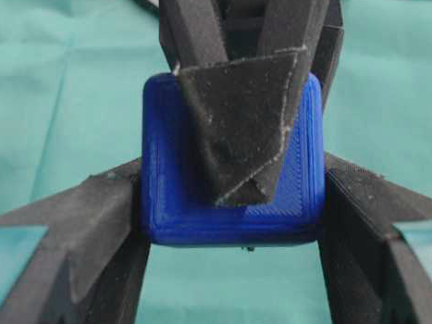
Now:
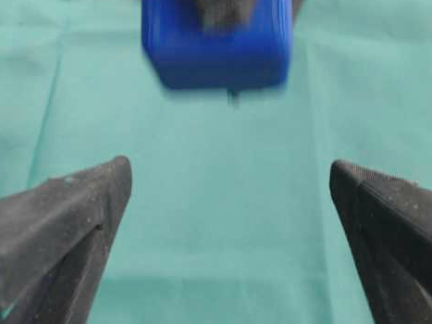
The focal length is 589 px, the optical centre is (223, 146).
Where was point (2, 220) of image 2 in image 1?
on the gripper
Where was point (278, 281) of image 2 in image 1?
[282, 309]
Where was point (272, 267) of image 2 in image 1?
[276, 294]
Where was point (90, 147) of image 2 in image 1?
[92, 168]
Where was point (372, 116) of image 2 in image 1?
[379, 136]
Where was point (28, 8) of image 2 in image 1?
[32, 25]
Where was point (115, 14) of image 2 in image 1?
[119, 31]
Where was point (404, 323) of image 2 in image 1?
on the gripper
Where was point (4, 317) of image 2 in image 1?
on the gripper
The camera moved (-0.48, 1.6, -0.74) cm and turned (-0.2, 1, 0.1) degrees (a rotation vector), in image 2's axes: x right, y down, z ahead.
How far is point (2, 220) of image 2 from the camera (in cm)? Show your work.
Match in image 1: it moves with the camera, so can't triangulate
Depth ≈ 10.5 cm
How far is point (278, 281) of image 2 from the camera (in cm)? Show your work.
Match in image 1: (282, 309)
Lens distortion: small
With the camera's turn undone = (282, 309) rotated by (0.2, -1, -0.1) degrees = (272, 306)
Disparity in y = 306 - 281 = 25 px
Pixels from centre = 306 - 146 = 160 px
Depth = (focal length * move down - pixels from centre * move ahead) / disparity = (589 * 1.6 - 160 * (-0.74)) / 25 = (942.4 - (-118.4)) / 25 = 1060.8 / 25 = 42.4 cm
